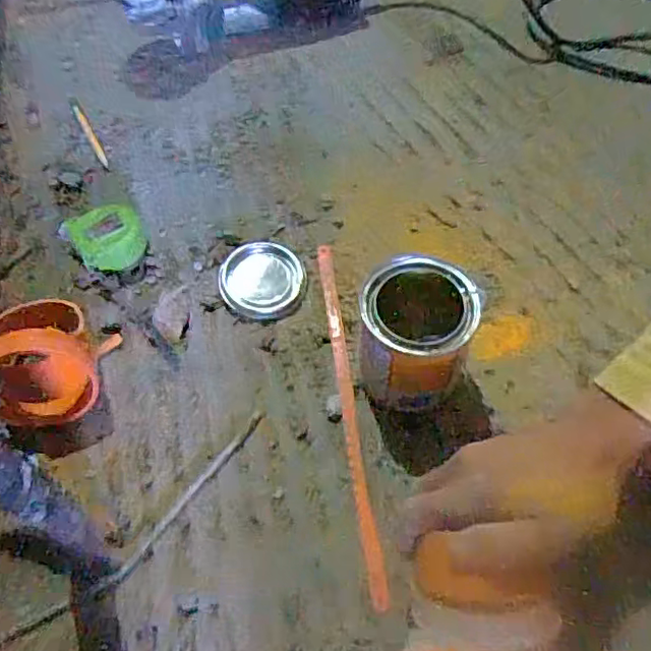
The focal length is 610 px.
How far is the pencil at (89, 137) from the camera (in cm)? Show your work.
Edges: (71, 100), (109, 169)
Real span parallel to the image plane ≈ 8.4 cm
Span in the image = √((109 − 71)² + (169 − 100)²) = 79 px
Depth = focal length × real span ÷ span in the image = 610 × 8.4 ÷ 79 = 64.9 cm
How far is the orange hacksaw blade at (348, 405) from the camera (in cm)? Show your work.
Edges: (321, 246), (383, 611)
Real span parallel to the image plane ≈ 30.1 cm
Span in the image = √((383 − 321)² + (611 − 246)²) = 370 px
Depth = focal length × real span ÷ span in the image = 610 × 30.1 ÷ 370 = 49.6 cm
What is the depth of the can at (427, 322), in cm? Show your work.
Edges: (418, 254), (418, 411)
Real span parallel to the image plane ≈ 12.0 cm
Span in the image = 411 − 254 = 157 px
Depth = focal length × real span ÷ span in the image = 610 × 12.0 ÷ 157 = 46.6 cm
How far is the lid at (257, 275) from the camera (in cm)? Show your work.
Edges: (217, 281), (307, 281)
Real span parallel to the image plane ≈ 8.1 cm
Span in the image = 307 − 217 = 90 px
Depth = focal length × real span ÷ span in the image = 610 × 8.1 ÷ 90 = 54.9 cm
